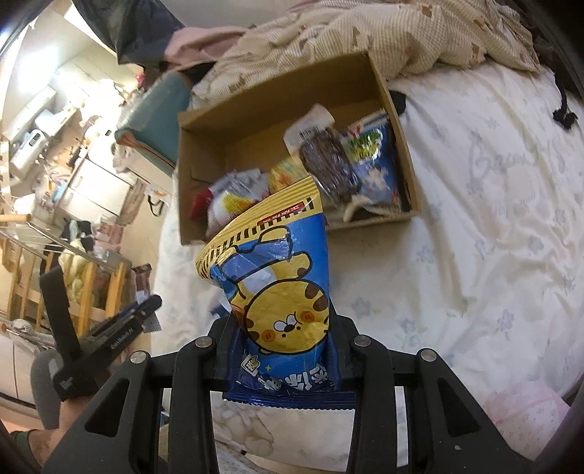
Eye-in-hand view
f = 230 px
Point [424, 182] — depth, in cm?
Estimated at 22.6 cm.
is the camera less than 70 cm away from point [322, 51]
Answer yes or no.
Yes
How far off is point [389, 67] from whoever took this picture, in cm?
I'd estimate 28.9 cm.
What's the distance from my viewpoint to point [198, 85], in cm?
67.7 cm from the camera.
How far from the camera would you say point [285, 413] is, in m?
Looks like 0.199 m.
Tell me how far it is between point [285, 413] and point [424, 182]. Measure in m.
It's about 0.315 m.
